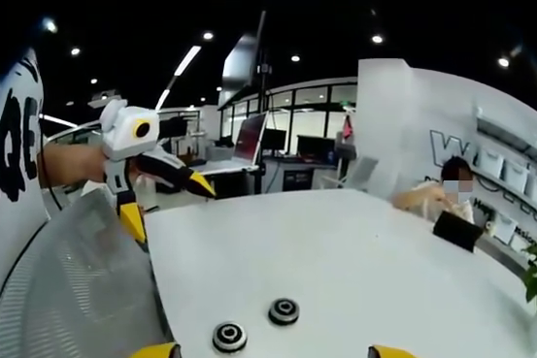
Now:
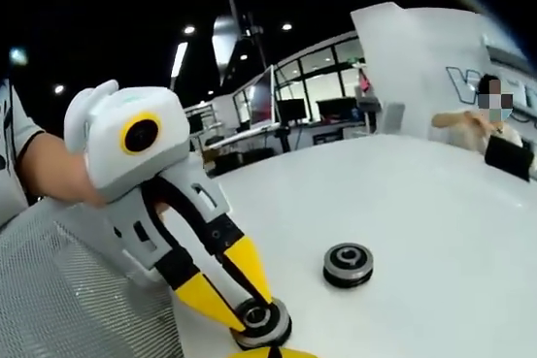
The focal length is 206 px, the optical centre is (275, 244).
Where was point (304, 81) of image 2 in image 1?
[292, 111]
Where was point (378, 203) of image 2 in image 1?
[316, 267]
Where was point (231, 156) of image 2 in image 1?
hidden
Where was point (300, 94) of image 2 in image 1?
[285, 125]
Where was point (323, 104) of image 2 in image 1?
[303, 140]
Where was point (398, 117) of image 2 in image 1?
[369, 170]
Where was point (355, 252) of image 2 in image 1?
[290, 305]
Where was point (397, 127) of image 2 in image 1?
[365, 179]
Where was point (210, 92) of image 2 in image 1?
[202, 99]
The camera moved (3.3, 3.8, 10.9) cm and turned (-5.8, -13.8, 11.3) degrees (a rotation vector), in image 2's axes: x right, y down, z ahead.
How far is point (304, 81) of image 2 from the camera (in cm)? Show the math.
In image 1: (292, 111)
Lens distortion: too large to triangulate
Depth by eye ≈ 277.9 cm
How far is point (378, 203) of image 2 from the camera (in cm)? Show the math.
In image 1: (316, 267)
Lens distortion: too large to triangulate
Depth by eye ≈ 26.2 cm
